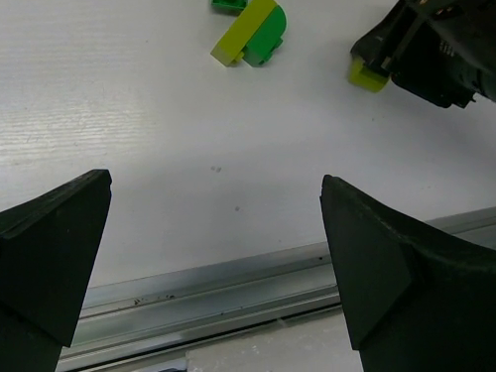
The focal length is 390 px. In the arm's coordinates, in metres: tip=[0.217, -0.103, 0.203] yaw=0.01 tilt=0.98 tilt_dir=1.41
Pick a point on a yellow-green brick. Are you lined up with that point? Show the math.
Yellow-green brick: at (227, 50)
Spot straight below the gripper: (168, 173)
Gap right in the image ~ 0.043 m
Gap up in the image ~ 0.103 m
Image right, in the arm's axes = (cos(yaw), sin(yaw)) = (cos(0.01), sin(0.01)) = (1.000, 0.010)
Image up, in the arm's axes = (-sin(yaw), cos(yaw)) = (-0.010, 1.000)
Move = gap right * image right + gap up * image up = 0.043 * (1.000, 0.010) + 0.103 * (-0.010, 1.000) = (0.042, 0.103) m
Target = tip + move = (0.217, -0.103) + (0.042, 0.103) = (0.259, 0.000) m
Length of the move = sqrt(0.042**2 + 0.103**2) = 0.111 m
Lined up (within 0.02 m)? 0.111 >= 0.02, so no
